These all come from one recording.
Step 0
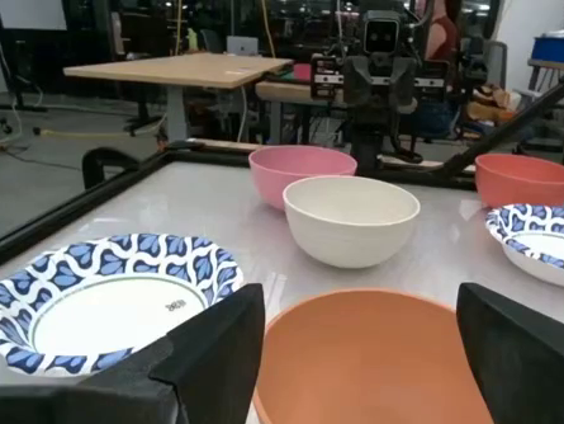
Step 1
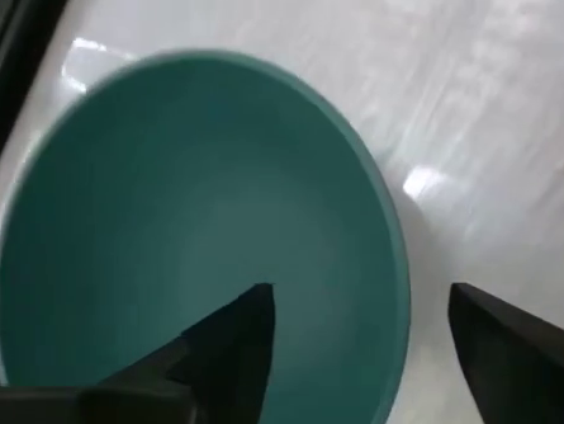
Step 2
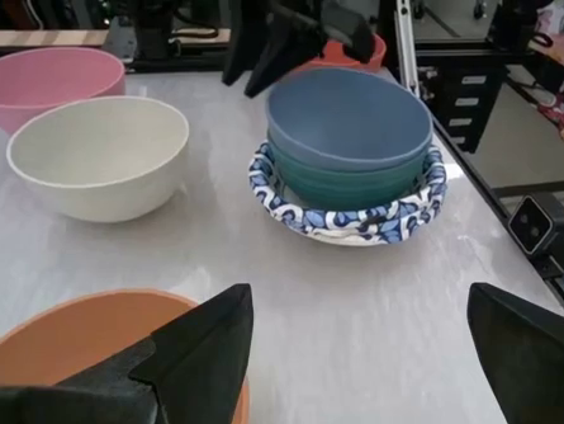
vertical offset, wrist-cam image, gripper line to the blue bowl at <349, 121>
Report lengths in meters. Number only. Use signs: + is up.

0.021

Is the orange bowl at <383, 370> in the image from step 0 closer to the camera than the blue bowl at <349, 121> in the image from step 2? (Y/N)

Y

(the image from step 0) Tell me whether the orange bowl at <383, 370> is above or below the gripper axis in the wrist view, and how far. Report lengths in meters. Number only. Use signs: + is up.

-0.133

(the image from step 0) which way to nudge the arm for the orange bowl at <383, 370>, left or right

right

